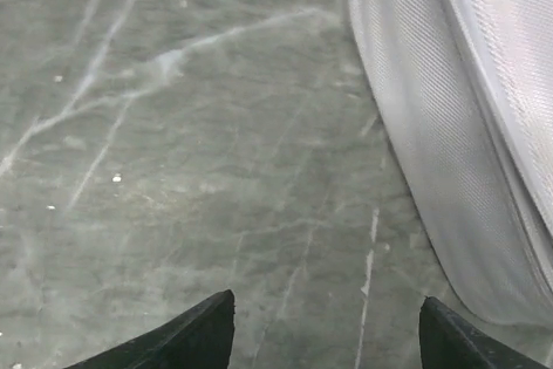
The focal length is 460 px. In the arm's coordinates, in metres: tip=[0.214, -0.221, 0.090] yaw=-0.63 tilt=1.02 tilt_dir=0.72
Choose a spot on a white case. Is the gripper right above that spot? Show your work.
White case: at (547, 96)
Spot straight below the gripper: (278, 302)
Error right in the image: about 0.076 m
Error up in the image: about 0.075 m
Image right, in the arm's axes = (cos(yaw), sin(yaw)) = (cos(-0.63), sin(-0.63)) = (0.808, -0.589)
Image up, in the arm's axes = (-sin(yaw), cos(yaw)) = (0.589, 0.808)
Move = error right * image right + error up * image up = 0.076 * (0.808, -0.589) + 0.075 * (0.589, 0.808) = (0.106, 0.016) m
New position = tip + move = (0.214, -0.221) + (0.106, 0.016) = (0.320, -0.205) m
Distance to move = sqrt(0.106^2 + 0.016^2) = 0.107 m
Lined up (within 0.02 m)? 0.107 >= 0.02, so no
